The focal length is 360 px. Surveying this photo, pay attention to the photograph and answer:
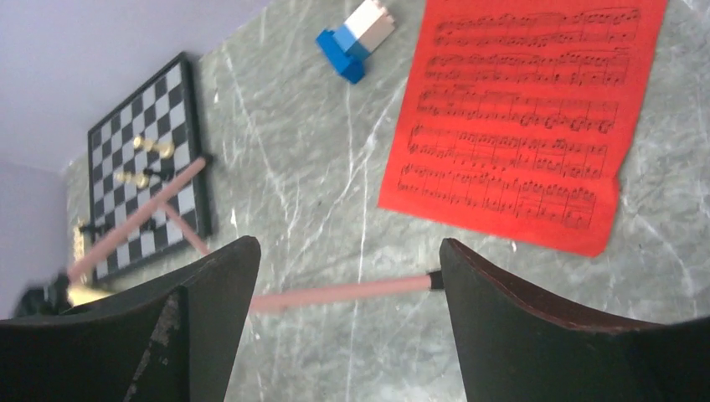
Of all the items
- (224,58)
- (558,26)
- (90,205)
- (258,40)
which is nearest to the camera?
(558,26)

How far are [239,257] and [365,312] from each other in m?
0.284

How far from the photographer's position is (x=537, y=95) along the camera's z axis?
0.325 meters

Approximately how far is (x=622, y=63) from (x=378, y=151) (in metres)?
0.231

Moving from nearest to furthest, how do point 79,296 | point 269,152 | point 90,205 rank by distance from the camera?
point 269,152 → point 79,296 → point 90,205

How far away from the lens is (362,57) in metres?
0.419

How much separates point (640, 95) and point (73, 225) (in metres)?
0.971

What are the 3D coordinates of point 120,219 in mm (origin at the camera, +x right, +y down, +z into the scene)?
(-417, 35, 622)

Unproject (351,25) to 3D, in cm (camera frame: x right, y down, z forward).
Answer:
(-1.2, -19.3, 40.3)

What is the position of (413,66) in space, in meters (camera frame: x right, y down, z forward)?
(0.056, -0.144, 0.392)

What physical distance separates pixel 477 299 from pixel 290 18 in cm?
50.1

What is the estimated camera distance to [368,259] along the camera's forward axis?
1.290ft

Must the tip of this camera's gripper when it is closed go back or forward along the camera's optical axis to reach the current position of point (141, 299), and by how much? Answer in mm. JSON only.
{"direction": "back", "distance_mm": 68}

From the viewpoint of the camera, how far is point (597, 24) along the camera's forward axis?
0.307m

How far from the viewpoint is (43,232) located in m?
0.769

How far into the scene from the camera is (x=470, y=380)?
10.9 cm

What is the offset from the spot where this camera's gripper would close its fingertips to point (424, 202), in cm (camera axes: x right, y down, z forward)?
(7.0, -1.6, 21.9)

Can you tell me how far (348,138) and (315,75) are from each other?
4.12 inches

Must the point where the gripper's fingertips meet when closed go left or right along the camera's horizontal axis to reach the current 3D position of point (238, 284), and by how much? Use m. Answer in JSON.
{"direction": "left", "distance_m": 0.037}

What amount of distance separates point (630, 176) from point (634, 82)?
0.250 feet

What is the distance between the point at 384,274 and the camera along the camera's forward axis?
0.382m

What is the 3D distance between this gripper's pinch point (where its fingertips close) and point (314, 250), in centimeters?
29.0

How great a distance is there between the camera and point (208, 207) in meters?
0.533

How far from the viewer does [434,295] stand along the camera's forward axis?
1.155 ft

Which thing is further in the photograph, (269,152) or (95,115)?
(95,115)

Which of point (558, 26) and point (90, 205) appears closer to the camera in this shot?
point (558, 26)

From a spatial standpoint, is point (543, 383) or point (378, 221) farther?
point (378, 221)
